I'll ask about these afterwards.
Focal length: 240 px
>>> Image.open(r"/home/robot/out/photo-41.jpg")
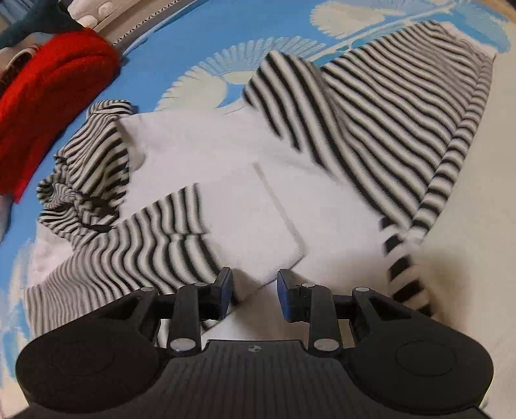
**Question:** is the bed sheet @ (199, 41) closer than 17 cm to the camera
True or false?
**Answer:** false

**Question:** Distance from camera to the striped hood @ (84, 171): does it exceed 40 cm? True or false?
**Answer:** false

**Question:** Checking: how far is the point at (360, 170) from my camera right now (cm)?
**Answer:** around 17.3 cm

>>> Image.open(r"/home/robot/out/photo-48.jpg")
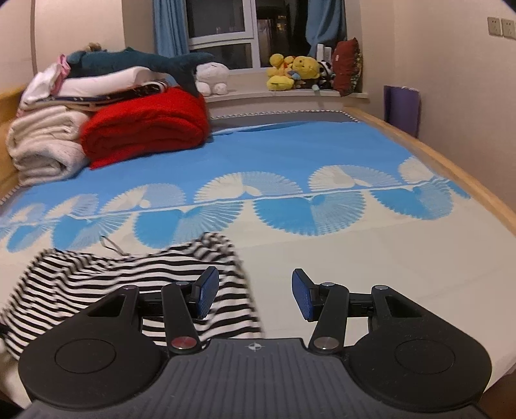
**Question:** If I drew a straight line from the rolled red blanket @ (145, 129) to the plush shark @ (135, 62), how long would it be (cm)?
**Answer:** around 40.5 cm

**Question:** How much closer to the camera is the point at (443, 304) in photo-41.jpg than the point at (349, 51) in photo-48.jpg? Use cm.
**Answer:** 102.6 cm

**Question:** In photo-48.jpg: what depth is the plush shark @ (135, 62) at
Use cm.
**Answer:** around 86.7 cm

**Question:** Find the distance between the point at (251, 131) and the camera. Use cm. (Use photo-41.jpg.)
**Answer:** around 22.7 cm

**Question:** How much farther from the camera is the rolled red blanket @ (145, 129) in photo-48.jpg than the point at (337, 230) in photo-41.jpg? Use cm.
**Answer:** 69.7 cm

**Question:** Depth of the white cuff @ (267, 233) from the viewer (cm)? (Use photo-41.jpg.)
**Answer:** around 18.1 cm

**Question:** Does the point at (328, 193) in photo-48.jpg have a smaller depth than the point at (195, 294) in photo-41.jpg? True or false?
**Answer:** false

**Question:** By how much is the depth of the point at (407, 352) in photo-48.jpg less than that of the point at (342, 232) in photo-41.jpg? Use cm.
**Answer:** 11.4 cm

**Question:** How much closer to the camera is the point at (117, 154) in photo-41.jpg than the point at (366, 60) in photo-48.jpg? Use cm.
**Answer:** 89.4 cm

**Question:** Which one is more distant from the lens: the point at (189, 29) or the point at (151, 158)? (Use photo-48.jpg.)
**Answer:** the point at (189, 29)

